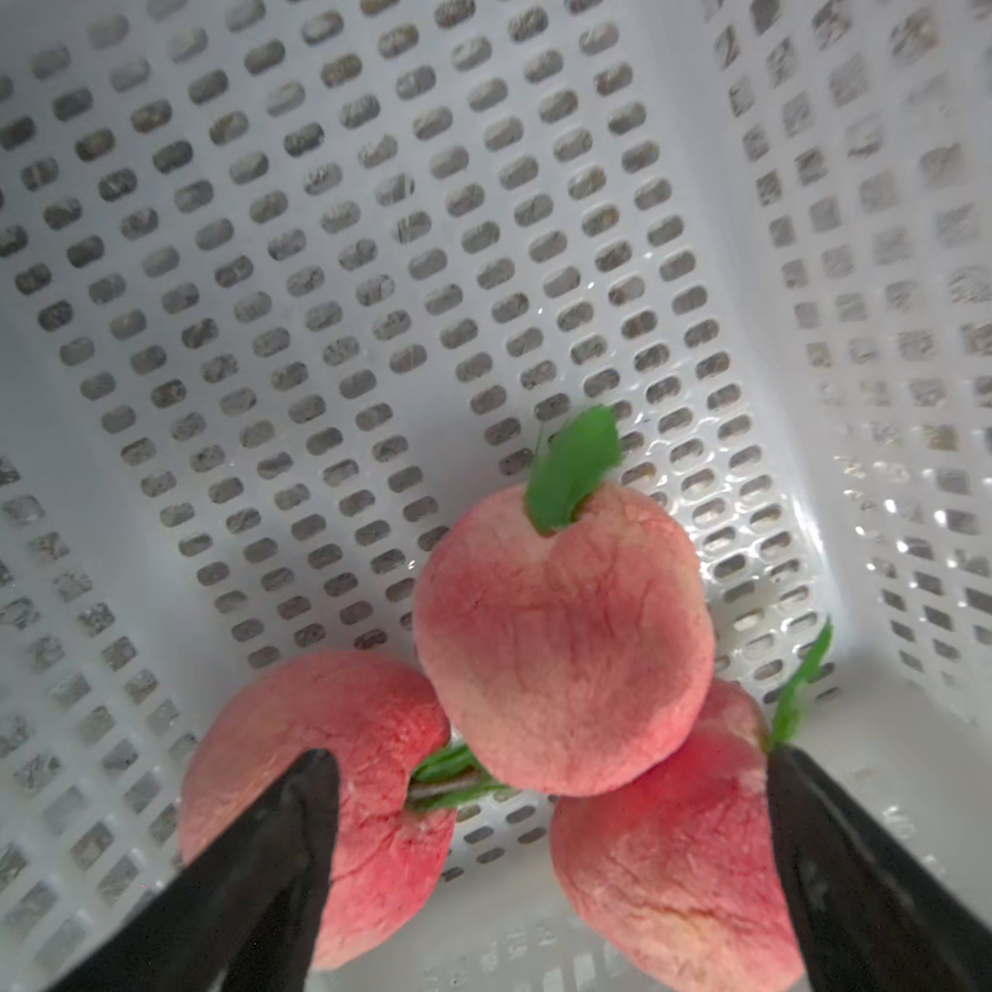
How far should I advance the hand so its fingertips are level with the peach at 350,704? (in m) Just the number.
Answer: 0.031
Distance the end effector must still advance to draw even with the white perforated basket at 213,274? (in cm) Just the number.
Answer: 8.9
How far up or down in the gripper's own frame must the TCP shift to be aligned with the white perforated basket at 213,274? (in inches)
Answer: 2.6 up
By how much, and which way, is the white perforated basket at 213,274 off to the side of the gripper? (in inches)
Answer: 3.5 to the left
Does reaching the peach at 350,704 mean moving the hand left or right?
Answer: left
